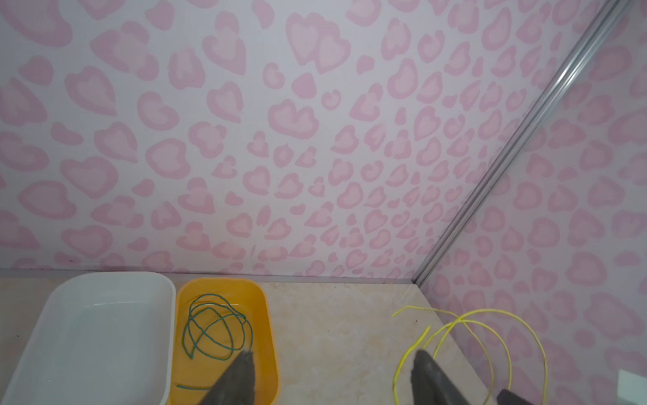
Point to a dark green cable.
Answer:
[214,328]

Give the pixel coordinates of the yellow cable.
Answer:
(409,351)

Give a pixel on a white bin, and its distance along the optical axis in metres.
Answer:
(90,346), 0.432 metres

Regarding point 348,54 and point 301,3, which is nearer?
point 301,3

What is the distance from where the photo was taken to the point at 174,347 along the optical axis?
469 mm

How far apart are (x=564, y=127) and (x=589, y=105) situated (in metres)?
0.059

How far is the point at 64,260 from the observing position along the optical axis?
1.723 ft

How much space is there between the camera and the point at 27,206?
0.460 meters

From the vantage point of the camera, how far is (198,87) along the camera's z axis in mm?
455

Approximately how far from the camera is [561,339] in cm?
61.2

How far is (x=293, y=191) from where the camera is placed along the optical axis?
0.615m

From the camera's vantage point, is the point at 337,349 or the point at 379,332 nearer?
the point at 337,349

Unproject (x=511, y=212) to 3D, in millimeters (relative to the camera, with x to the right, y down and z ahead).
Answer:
(521, 26, 743)

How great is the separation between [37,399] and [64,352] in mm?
60

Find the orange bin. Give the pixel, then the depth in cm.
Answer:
(269, 346), 48.8 cm

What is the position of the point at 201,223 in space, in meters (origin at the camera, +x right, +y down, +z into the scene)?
(-0.254, 0.041, 0.581)

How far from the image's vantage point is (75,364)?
40.8 centimetres

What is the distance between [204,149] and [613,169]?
84.8 centimetres

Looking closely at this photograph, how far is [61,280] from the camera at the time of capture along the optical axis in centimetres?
49.8

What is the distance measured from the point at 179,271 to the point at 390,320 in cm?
54.2
